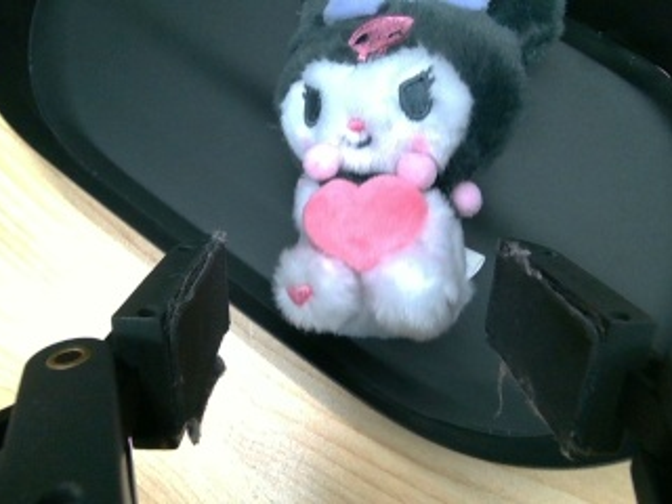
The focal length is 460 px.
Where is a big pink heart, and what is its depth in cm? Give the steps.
Pixel: (362, 219)
Edge pixels: (330, 252), (401, 181)
Span in pixels = sqrt((401 - 330)**2 + (252 - 181)**2) = 100 px
Physical span ~ 2.5 cm
Distance = focal length * physical span / span in pixels = 460 * 2.5 / 100 = 11.5 cm
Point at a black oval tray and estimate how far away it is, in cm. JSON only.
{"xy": [131, 82], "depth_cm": 18.7}
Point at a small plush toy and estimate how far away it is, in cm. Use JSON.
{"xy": [400, 93], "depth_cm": 11.9}
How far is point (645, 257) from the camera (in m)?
0.15
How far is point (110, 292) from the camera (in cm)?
17.6
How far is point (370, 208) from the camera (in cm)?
11.4
